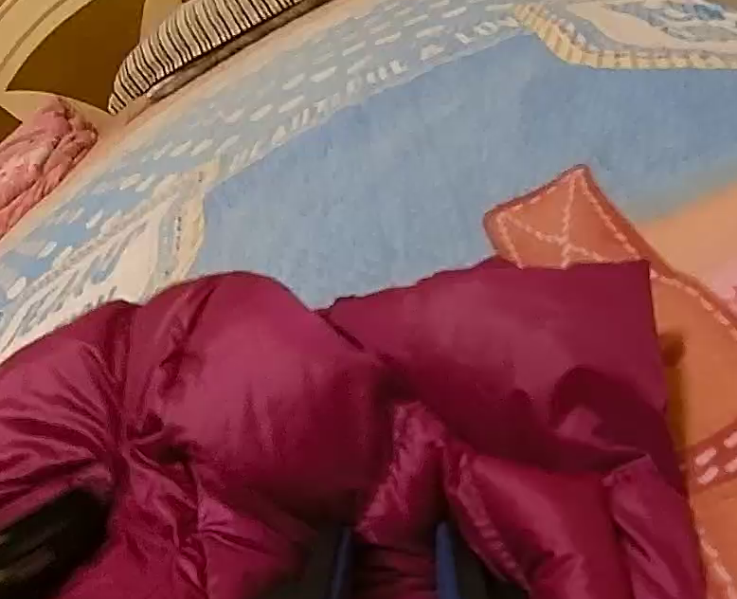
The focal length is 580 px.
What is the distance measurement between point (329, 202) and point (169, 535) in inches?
8.14

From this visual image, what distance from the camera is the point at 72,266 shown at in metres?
0.487

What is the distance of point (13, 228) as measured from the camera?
3.587 feet

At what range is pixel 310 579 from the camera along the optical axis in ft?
0.293

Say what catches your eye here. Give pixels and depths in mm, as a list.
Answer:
- striped pillow [229, 23]: 1142 mm
- pink folded quilt [11, 191]: 1140 mm
- jacket [240, 410]: 115 mm
- cream headboard [29, 30]: 1286 mm

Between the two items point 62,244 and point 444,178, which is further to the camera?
point 62,244

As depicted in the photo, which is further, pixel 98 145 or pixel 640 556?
pixel 98 145

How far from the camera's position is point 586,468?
10.1 cm

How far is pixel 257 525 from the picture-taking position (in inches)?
4.32

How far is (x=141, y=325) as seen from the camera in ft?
0.496

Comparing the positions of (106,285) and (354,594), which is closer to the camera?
(354,594)

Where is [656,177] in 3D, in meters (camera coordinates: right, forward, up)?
(0.102, 0.185, 0.047)

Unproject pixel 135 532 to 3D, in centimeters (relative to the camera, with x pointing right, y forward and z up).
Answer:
(-5.6, 12.0, -5.3)

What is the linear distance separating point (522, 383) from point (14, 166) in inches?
56.17

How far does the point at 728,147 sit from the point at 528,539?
0.172 metres

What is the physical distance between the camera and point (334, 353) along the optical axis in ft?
0.380

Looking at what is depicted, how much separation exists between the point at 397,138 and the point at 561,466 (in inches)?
9.74

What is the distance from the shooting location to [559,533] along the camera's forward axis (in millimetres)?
90
